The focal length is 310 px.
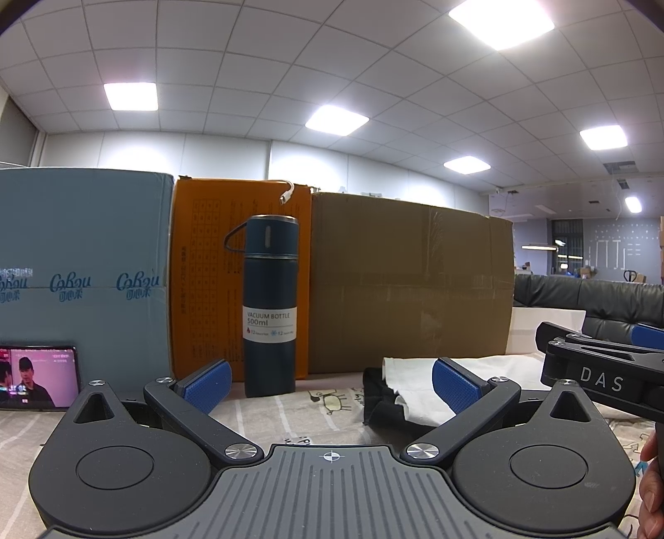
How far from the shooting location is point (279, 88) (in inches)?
99.64

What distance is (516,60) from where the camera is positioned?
1631mm

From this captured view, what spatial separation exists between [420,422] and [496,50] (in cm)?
261.2

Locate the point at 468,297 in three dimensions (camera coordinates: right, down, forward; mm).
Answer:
(237, 22, 525)

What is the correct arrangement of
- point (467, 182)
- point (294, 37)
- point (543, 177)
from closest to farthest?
point (294, 37) → point (543, 177) → point (467, 182)

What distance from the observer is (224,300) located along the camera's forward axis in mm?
395

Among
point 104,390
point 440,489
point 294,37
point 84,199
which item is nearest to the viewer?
point 440,489

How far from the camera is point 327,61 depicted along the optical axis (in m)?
2.089

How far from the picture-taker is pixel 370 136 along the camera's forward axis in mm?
3661

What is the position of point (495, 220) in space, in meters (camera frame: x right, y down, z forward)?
(0.310, -0.129, 0.541)

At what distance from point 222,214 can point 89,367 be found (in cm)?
26.1

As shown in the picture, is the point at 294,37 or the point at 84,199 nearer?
the point at 84,199

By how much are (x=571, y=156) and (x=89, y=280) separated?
15.694 ft

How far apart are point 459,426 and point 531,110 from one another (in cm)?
350.7

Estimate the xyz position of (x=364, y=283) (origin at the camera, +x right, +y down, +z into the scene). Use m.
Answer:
(0.041, -0.004, 0.470)

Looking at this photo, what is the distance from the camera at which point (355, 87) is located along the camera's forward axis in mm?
2508

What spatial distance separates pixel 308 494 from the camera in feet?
0.168

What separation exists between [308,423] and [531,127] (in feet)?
12.452

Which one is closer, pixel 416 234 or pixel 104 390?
pixel 104 390

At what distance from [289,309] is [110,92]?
3.379 m

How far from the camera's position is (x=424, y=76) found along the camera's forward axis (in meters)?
2.192

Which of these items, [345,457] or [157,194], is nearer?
[345,457]

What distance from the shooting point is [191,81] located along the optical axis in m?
2.213
